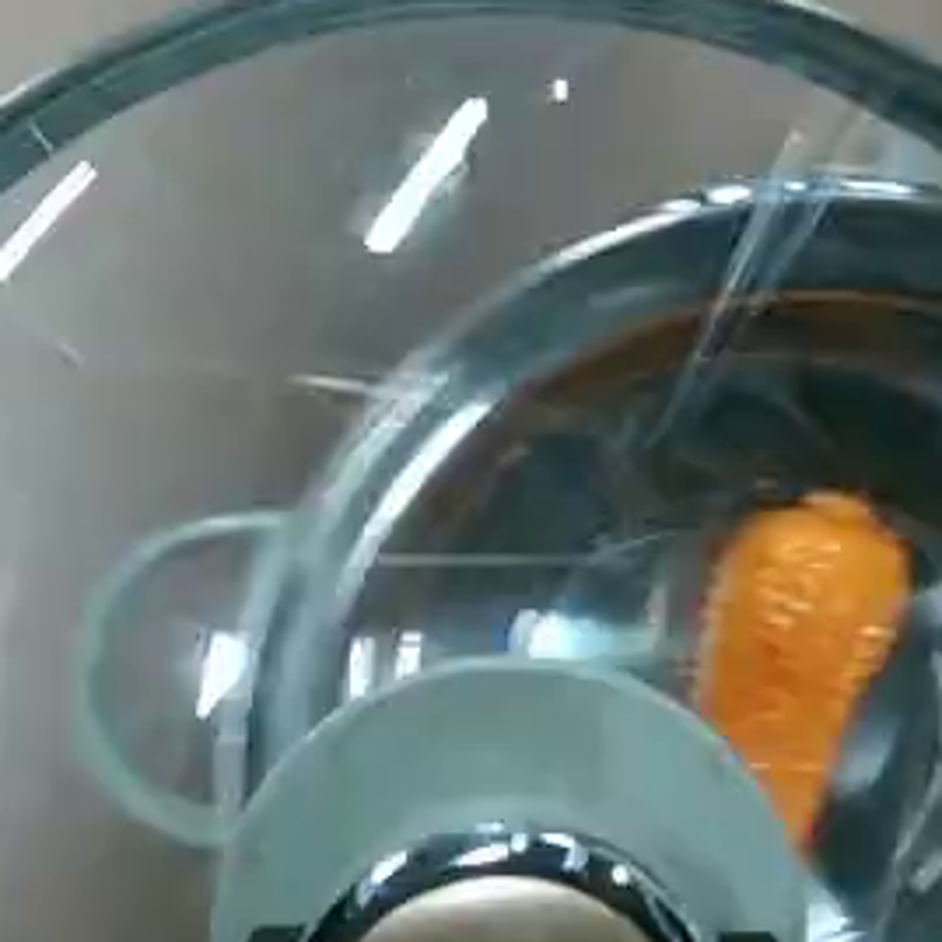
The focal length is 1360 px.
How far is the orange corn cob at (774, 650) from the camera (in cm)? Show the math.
Physical size ~ 3.8 cm
Edge pixels: (705, 622), (863, 687)
Size in the image = sqrt((863 - 705)**2 + (687 - 622)**2) = 171 px
Distance from the camera = focal length * physical size / size in the image = 1360 * 3.8 / 171 = 30.2 cm
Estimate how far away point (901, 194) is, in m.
0.21
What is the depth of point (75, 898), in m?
0.36
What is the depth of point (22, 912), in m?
0.35
